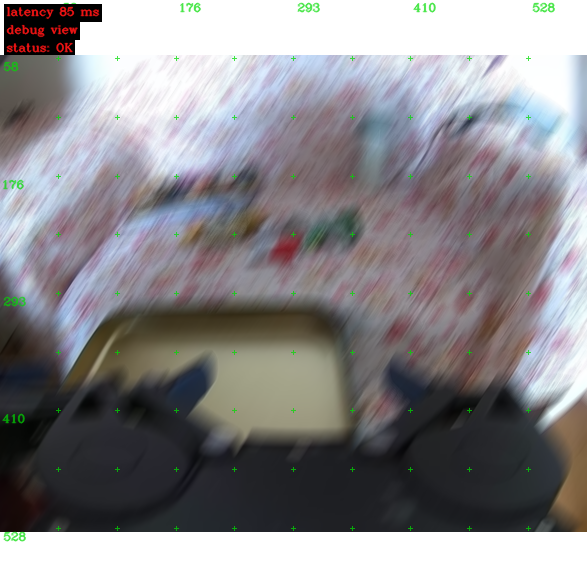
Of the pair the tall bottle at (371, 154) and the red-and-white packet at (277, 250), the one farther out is the tall bottle.
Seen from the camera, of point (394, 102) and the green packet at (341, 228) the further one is point (394, 102).
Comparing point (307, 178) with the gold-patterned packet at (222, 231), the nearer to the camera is the gold-patterned packet at (222, 231).
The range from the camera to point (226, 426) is 230 mm.
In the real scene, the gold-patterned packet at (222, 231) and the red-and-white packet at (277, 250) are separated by 109 mm, point to point.
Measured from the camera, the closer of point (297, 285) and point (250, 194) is point (297, 285).
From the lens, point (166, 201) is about 521 mm away.
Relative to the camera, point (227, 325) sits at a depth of 324 mm.
